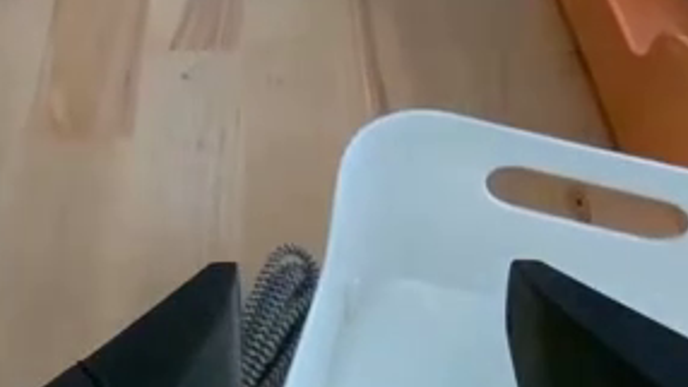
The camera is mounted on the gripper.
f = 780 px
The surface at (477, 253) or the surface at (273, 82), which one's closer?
surface at (477, 253)
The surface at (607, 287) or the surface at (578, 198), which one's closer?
surface at (607, 287)
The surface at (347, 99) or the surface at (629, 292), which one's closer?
surface at (629, 292)
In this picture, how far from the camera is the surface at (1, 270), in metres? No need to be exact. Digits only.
0.27
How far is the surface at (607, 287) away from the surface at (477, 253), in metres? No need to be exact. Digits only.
0.04
